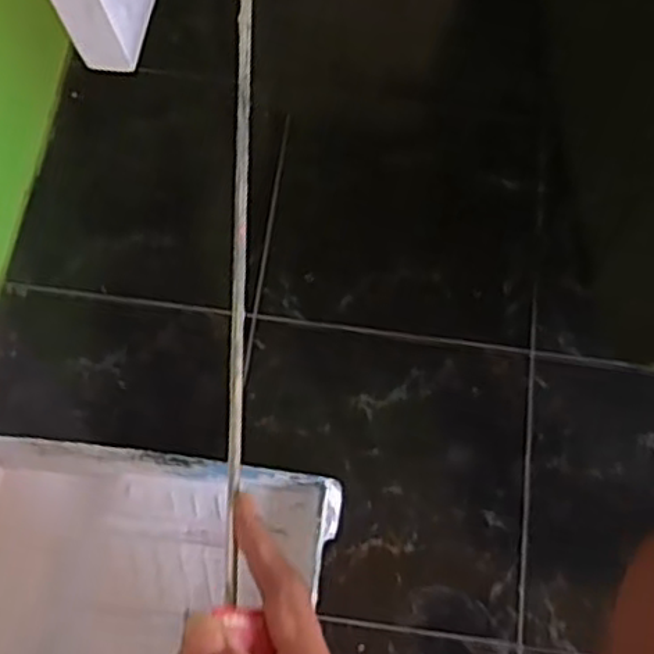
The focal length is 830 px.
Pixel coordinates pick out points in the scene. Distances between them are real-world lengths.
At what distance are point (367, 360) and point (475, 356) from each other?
0.117 meters

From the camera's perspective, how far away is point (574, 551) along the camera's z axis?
0.819m

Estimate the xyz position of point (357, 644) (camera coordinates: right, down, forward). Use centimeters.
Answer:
(2.9, 30.2, 77.4)

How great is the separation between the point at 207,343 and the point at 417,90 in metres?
0.467

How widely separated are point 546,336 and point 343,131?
0.364 metres

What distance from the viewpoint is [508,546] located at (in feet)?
2.667

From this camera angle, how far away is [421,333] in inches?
34.54

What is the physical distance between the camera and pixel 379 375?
871 millimetres

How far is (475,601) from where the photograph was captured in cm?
79.0

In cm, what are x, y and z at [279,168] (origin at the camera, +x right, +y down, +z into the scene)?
(-5.6, -18.6, 98.3)

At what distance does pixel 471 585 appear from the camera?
0.795m

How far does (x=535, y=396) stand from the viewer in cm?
87.0

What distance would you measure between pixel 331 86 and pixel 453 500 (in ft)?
1.817

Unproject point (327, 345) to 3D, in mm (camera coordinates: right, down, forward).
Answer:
(0, 20, 884)

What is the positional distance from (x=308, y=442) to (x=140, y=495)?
0.583ft

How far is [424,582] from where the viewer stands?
795 mm

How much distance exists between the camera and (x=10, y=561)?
774 millimetres

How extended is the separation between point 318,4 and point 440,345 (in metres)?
0.550
